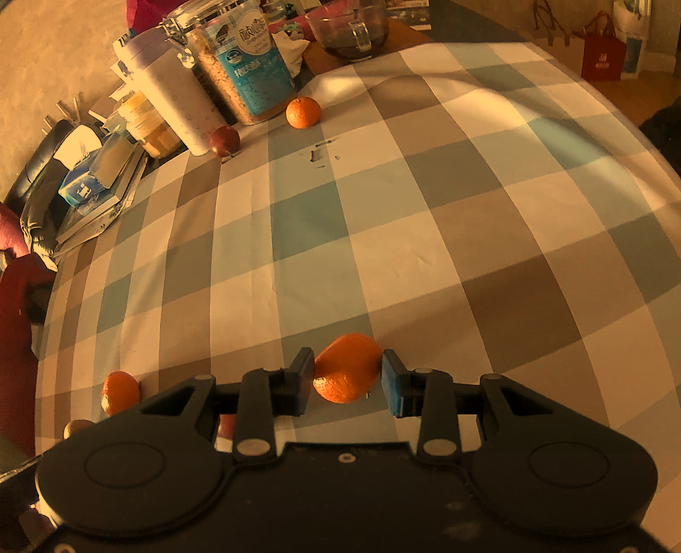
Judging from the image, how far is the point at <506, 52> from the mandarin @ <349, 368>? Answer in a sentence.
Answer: It comes to 43.5cm.
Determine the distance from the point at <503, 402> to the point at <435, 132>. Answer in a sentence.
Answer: My estimate is 25.9cm.
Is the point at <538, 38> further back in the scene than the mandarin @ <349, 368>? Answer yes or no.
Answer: Yes.
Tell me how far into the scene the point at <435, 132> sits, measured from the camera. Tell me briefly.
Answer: 26.3cm.
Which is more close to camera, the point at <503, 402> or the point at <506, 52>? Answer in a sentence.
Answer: The point at <503, 402> is in front.
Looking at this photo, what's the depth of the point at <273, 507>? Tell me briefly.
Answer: 4.1cm or so.
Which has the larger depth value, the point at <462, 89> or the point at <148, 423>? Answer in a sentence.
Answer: That's the point at <462, 89>.
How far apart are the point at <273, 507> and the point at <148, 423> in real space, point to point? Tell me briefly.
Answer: ~3.6cm
